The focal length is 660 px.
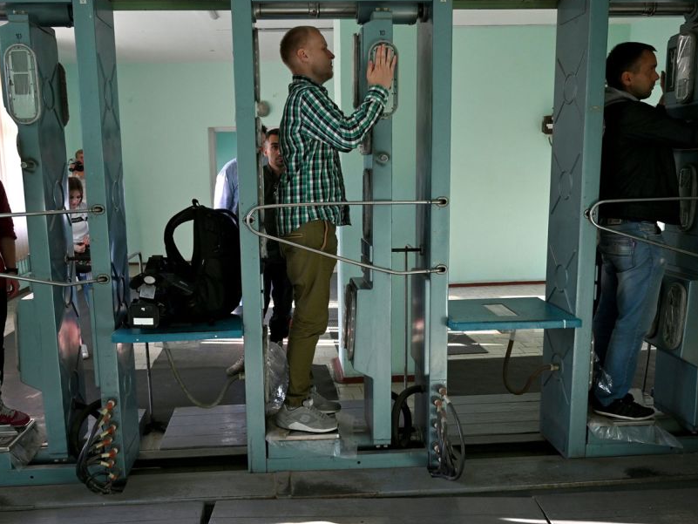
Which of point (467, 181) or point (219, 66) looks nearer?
point (467, 181)

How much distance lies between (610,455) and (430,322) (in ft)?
3.87

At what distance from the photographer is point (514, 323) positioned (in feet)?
10.2

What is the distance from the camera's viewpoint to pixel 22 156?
289 centimetres

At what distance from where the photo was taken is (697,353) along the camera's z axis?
3.46 meters

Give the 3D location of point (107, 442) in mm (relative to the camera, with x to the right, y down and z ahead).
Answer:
(-1095, 819, 2953)

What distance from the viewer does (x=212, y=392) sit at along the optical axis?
15.3 ft

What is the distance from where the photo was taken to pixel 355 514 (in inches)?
111

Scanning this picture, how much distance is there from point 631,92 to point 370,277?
156 cm

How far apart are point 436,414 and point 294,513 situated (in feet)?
2.66

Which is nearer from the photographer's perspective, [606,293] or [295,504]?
[295,504]

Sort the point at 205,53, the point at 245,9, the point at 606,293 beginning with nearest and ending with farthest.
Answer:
the point at 245,9 < the point at 606,293 < the point at 205,53

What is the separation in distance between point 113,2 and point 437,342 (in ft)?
7.27

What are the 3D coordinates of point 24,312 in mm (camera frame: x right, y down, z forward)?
(-1496, 233, 2991)

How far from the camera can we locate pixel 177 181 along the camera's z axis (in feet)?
35.7

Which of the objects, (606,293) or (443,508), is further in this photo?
(606,293)

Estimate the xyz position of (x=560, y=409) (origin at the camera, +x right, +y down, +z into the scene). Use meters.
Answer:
(1.09, 0.76, 3.42)

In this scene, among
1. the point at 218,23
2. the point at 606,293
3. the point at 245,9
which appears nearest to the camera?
the point at 245,9

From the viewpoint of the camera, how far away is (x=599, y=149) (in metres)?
3.11

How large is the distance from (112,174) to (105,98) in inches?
13.8

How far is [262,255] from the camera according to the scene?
120 inches

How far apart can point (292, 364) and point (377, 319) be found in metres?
0.47

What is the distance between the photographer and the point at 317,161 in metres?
3.02
